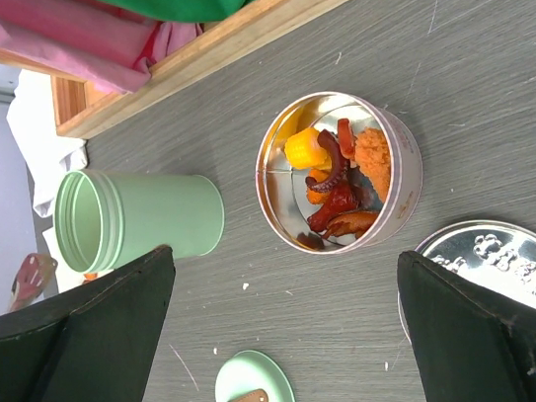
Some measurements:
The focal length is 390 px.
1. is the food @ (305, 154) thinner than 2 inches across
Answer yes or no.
Yes.
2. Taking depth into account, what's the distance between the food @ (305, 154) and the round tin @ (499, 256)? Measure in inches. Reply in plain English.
I'd say 7.3 inches.
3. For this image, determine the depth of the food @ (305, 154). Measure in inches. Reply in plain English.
It's roughly 14.4 inches from the lens.
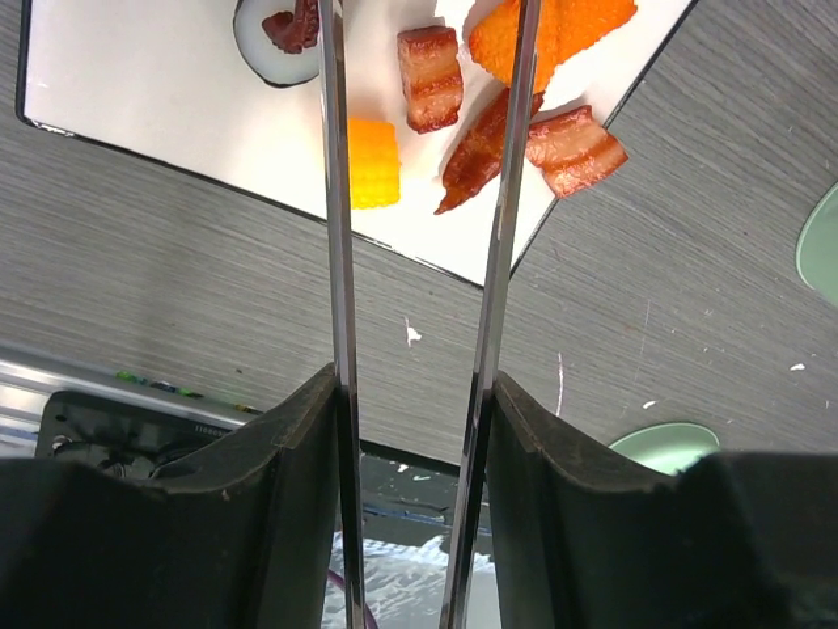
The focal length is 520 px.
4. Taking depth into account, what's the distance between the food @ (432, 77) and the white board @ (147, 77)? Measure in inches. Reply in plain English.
I'd say 4.1 inches.
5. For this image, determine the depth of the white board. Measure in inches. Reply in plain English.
It's roughly 7.3 inches from the lens.
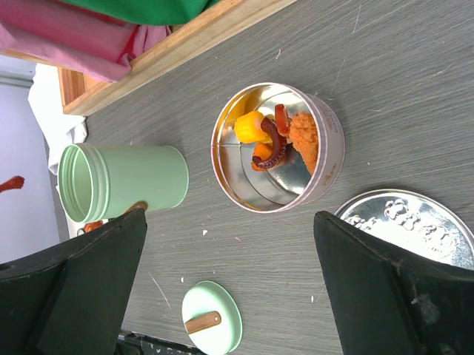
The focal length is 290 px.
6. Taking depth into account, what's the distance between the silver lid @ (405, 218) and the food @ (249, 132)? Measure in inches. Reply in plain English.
I'd say 7.3 inches.
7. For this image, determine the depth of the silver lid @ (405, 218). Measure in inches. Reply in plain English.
It's roughly 10.9 inches from the lens.
